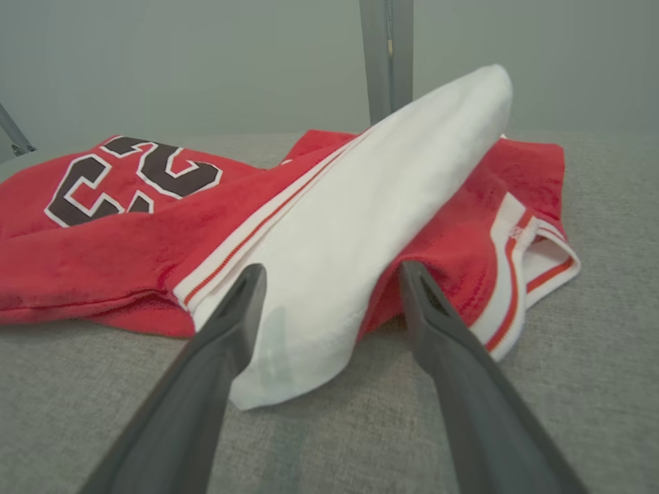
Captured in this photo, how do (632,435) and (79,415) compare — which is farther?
(79,415)

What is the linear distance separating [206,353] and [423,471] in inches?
3.00

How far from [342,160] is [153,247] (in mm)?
94

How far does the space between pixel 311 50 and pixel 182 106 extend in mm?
310

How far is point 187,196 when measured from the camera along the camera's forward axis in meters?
0.166

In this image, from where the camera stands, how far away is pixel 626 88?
18.19 inches

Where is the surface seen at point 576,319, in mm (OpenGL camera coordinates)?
(95, -28, -131)

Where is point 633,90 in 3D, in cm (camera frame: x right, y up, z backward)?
(42.3, 21.7, -46.1)

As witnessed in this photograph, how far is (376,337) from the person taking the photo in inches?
5.37

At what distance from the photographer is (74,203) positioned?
18.7cm

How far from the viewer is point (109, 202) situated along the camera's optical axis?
0.186 m

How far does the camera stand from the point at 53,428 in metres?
0.129

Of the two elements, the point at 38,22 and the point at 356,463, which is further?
the point at 38,22

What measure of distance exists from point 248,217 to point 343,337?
0.074 metres

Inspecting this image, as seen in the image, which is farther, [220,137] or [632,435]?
[220,137]

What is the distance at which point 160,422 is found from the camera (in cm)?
6.0

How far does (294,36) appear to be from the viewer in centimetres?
53.6

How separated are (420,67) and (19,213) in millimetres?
533

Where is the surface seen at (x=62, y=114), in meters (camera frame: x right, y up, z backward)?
(-0.661, 0.328, -0.796)

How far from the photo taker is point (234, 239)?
14.7cm

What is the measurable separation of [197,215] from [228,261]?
0.110 ft

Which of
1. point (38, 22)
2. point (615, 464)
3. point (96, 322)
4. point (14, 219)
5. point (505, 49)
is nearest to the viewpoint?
point (615, 464)

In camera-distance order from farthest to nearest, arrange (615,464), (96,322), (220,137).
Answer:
(220,137)
(96,322)
(615,464)
